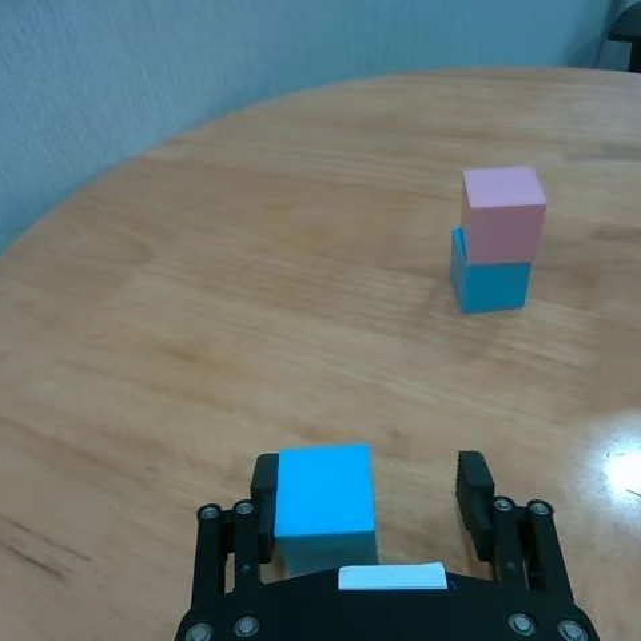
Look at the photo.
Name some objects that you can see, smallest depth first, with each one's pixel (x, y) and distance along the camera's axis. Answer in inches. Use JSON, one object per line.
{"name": "blue cube", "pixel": [326, 518], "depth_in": 6.0}
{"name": "pink cube", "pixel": [504, 210], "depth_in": 8.3}
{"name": "blue cube", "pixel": [477, 287], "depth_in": 9.5}

